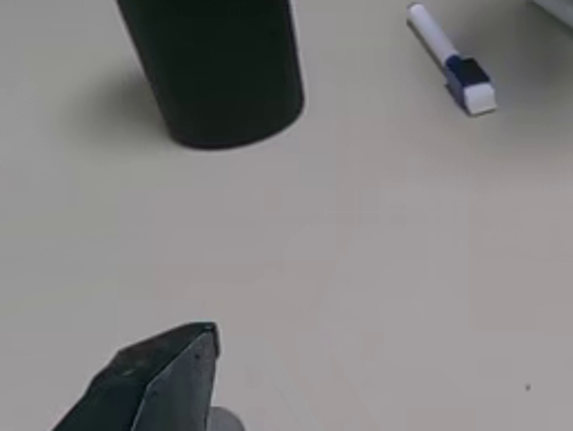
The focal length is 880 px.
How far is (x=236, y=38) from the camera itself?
33.8 centimetres

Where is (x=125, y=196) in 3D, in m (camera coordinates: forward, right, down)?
(0.349, -0.061, -0.007)

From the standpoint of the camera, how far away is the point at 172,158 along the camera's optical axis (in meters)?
0.367

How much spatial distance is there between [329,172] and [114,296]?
9.3 cm

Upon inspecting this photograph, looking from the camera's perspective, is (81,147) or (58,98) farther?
(58,98)

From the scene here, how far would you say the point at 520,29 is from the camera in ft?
1.327

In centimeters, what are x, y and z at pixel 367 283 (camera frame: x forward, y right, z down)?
(27.1, 2.6, 2.1)

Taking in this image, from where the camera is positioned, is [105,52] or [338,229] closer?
[338,229]

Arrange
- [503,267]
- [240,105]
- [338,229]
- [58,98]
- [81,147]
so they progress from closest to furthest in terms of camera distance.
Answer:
[503,267] < [338,229] < [240,105] < [81,147] < [58,98]

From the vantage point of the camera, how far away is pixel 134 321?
281 mm

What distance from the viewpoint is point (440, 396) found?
0.223m

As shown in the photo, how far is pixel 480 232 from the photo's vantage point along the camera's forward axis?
28.0 centimetres

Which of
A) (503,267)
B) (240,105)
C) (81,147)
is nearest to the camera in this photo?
(503,267)

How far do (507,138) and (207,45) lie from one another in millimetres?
117

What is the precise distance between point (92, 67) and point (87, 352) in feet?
0.752

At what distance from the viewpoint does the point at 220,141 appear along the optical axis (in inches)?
14.21

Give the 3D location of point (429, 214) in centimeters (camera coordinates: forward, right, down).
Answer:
(29.5, 4.9, -0.1)

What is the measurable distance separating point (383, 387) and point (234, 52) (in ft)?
0.524

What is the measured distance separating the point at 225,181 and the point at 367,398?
13.6cm

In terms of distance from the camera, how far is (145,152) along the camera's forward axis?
378mm

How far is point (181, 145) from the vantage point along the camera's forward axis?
0.375 m

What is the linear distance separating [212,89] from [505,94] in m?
0.118
